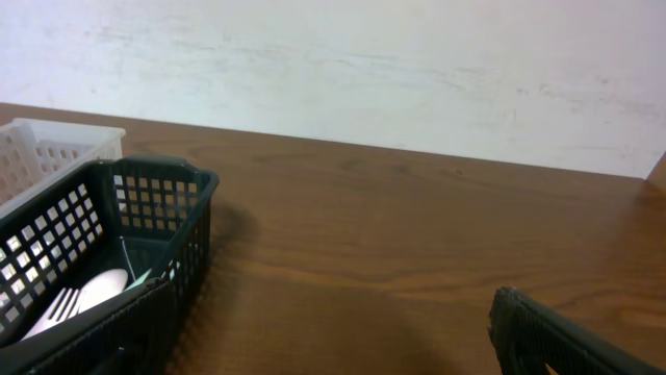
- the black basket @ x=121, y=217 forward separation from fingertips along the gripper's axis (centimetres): 22.2
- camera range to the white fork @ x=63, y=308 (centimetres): 26.5
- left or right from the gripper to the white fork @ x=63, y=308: left
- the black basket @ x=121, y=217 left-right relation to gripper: left
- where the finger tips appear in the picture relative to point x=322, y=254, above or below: below
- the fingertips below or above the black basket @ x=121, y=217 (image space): below
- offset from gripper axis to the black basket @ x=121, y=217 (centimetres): 21.2 to the left, 9.8 down
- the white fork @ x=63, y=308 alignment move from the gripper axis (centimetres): 21.2 to the left, 12.8 down
